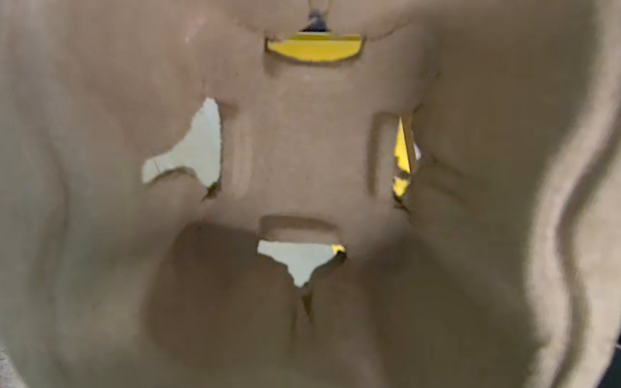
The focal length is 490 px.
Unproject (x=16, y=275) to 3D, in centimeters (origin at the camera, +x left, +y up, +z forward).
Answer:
(4.7, -1.2, 7.6)

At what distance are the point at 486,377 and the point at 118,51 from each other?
8.7 centimetres

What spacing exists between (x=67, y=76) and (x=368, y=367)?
78 millimetres

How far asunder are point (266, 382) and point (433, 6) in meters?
0.074

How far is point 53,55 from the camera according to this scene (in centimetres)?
7.0

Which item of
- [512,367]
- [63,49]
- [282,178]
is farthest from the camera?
[282,178]

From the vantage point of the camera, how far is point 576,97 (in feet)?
0.250

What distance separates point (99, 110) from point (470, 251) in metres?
0.073

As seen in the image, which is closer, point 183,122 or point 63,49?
point 63,49

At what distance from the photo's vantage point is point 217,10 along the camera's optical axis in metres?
0.091

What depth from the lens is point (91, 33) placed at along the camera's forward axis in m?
0.075

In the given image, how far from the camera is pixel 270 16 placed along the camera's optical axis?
0.295 ft

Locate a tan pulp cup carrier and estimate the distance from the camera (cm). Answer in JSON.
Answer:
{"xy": [314, 109], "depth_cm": 10.9}

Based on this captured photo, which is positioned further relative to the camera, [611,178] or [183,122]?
[183,122]

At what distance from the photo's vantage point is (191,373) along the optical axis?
96mm

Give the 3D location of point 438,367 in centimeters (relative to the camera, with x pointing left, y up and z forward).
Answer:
(-2.6, -3.3, 10.2)

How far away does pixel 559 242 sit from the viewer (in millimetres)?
83

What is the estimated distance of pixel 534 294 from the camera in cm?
8.5
